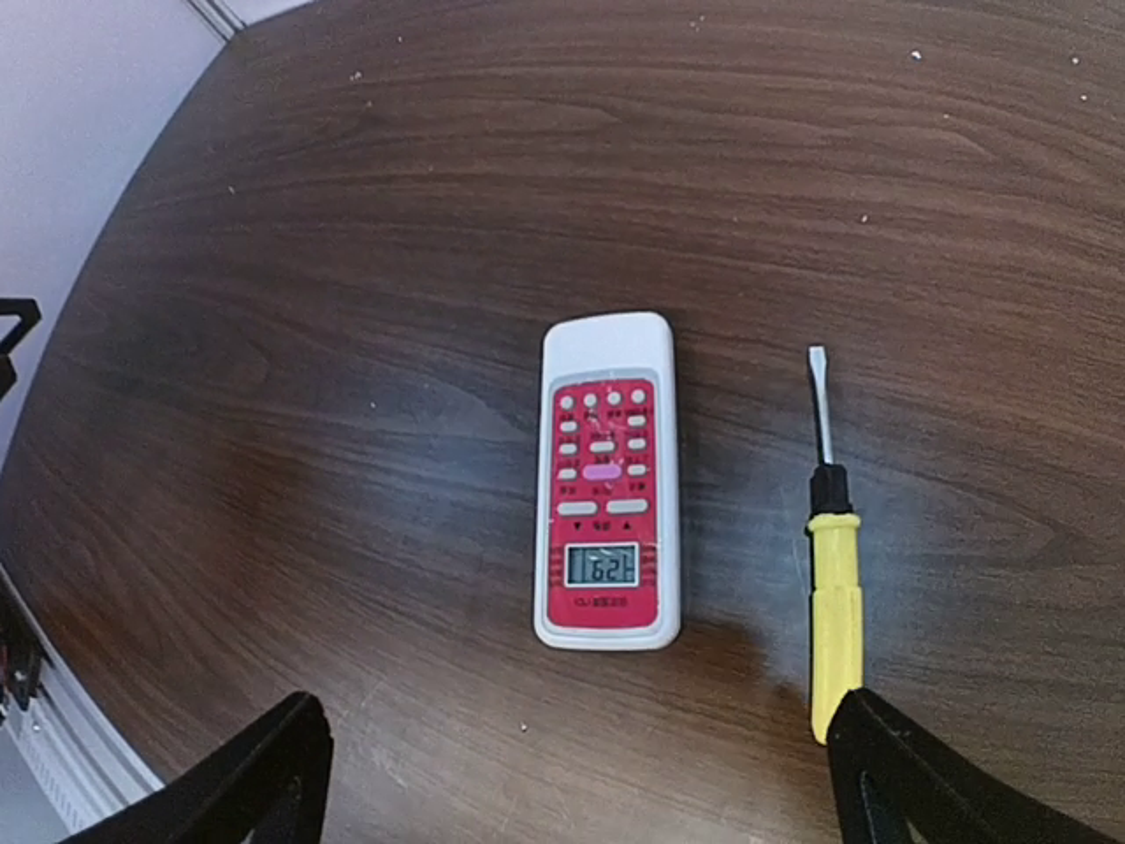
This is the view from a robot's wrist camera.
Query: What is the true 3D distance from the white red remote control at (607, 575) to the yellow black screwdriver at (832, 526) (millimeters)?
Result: Roughly 82mm.
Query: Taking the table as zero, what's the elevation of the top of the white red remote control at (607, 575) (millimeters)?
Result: Roughly 19mm.
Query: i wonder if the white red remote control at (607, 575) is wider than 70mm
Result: No.
